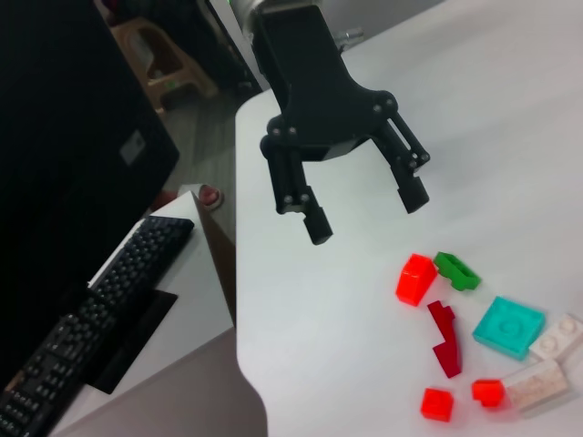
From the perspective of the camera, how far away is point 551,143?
1.424 feet

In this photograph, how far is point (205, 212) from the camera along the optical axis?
1029 millimetres

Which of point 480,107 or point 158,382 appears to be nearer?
point 480,107

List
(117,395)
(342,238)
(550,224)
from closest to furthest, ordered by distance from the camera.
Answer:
1. (550,224)
2. (342,238)
3. (117,395)

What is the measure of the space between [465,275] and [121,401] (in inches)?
21.76

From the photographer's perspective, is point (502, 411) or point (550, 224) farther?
point (550, 224)

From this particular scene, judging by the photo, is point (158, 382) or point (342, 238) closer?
point (342, 238)

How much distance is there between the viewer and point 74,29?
734mm

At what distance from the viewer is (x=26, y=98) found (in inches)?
26.36

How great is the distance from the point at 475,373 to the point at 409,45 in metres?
0.404

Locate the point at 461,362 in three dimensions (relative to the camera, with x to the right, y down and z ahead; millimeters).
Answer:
(104, 88, 350)

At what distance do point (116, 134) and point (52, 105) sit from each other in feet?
0.388

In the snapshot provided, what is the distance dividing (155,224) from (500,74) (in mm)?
630

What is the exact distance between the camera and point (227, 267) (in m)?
0.912

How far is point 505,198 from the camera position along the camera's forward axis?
0.419 meters

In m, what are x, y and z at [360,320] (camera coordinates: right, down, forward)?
(0.047, 0.073, 0.407)

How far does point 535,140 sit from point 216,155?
1.746 meters

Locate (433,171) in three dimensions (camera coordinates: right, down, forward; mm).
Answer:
(117, -43, 473)

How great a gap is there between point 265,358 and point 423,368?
0.124 m

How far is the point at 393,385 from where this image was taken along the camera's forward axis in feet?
1.187

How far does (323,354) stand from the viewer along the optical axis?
0.402m

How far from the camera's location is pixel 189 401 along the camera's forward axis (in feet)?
2.586

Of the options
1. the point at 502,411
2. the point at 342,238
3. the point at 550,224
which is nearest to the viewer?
the point at 502,411
